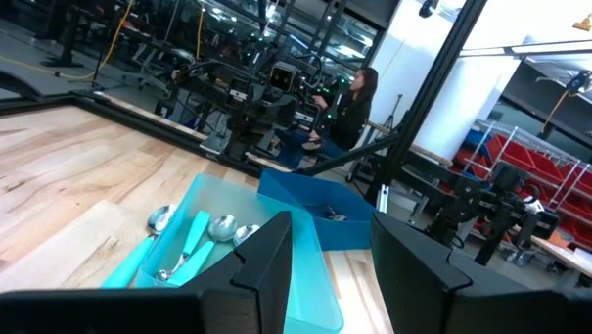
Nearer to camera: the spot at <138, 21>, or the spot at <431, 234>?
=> the spot at <431, 234>
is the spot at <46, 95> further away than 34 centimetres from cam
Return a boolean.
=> true
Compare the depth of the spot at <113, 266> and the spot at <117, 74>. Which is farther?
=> the spot at <117, 74>
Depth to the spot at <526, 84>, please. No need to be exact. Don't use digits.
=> four hundred forty-four centimetres
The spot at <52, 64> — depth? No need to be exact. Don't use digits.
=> three hundred seventy-four centimetres
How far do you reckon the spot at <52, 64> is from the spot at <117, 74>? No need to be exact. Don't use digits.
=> eighty-six centimetres
